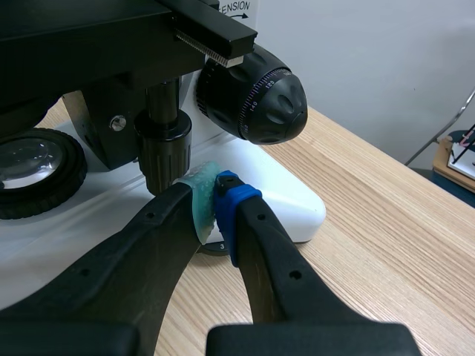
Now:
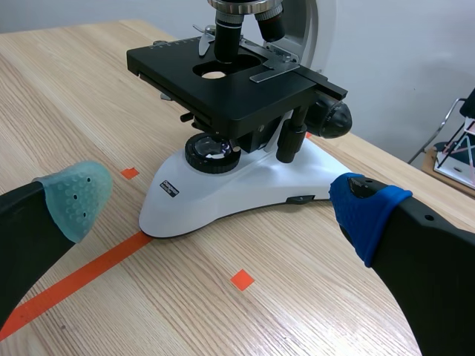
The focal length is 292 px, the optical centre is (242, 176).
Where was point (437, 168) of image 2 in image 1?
[452, 164]
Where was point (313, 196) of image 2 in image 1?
hidden
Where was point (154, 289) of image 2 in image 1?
out of view
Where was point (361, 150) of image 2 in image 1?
[347, 150]
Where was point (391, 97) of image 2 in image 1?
[401, 75]
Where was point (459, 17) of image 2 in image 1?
out of view
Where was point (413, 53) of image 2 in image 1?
[432, 19]
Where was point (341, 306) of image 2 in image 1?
out of view
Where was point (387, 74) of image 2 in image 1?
[398, 47]
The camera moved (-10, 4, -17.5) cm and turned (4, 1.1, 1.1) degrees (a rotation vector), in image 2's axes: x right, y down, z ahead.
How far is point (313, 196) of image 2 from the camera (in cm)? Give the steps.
In image 1: hidden, so can't triangulate
Depth by eye ~ 40.5 cm
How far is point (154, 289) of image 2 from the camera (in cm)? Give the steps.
In image 1: out of view, so can't triangulate
Depth by eye ~ 29.5 cm
